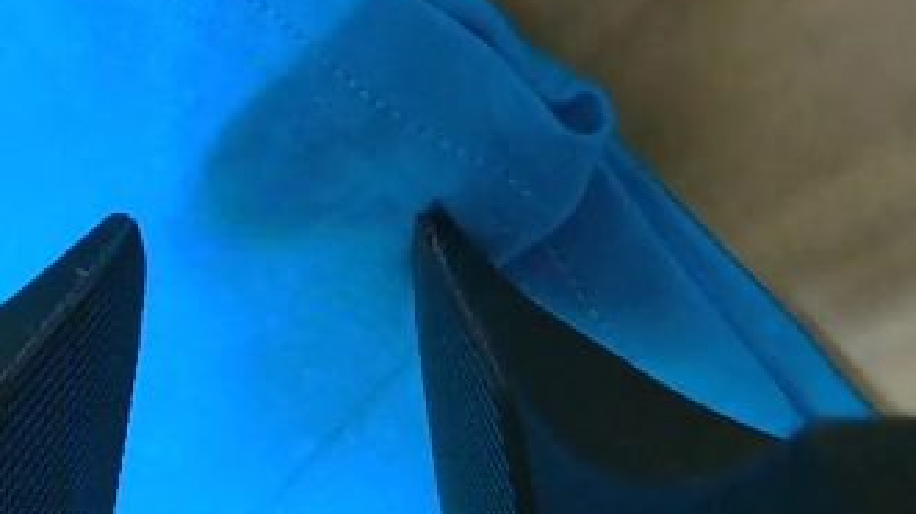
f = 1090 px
Left or right of the claw is the cloth seen at (172, 20)? Reply in plain English.
I'd say left.

How far away along the pointing direction is the cloth seen at (172, 20) from the gripper fingertips? Reply in plain English.
I'd say 22mm.

